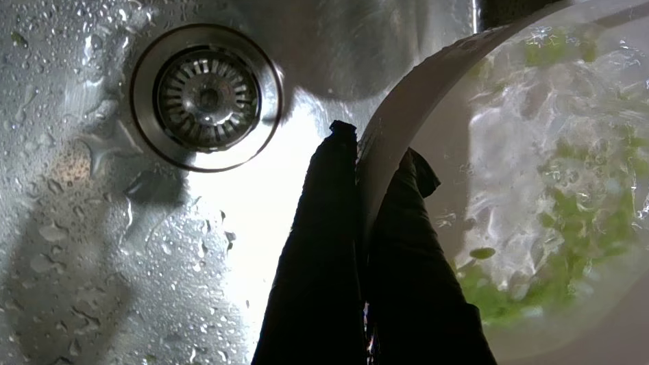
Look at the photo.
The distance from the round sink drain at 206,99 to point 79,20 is 10.9 centimetres.
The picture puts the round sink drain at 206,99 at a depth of 37.1 centimetres.
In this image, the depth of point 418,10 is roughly 38.4 centimetres.
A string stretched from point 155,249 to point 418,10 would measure 31.2 centimetres.
